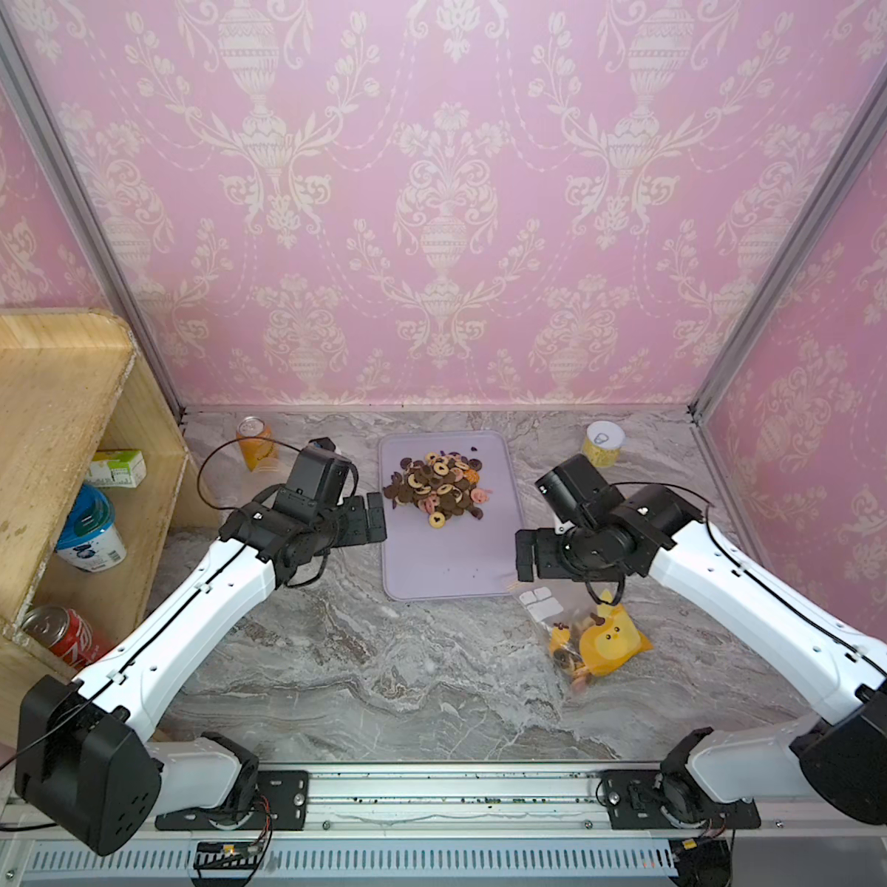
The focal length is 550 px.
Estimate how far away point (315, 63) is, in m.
0.758
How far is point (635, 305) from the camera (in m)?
1.059
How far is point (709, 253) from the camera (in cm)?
97.2
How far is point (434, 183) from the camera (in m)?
0.884
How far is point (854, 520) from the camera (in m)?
0.847
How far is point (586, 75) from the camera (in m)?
0.767
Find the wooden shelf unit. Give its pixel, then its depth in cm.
(49, 470), 58.3 cm
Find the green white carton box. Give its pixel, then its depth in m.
(122, 469), 0.794 m
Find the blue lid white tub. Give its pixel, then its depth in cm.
(89, 542), 68.4 cm
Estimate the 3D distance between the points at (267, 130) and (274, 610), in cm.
75.9
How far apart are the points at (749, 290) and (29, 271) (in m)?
1.215
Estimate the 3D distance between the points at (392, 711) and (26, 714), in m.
0.532
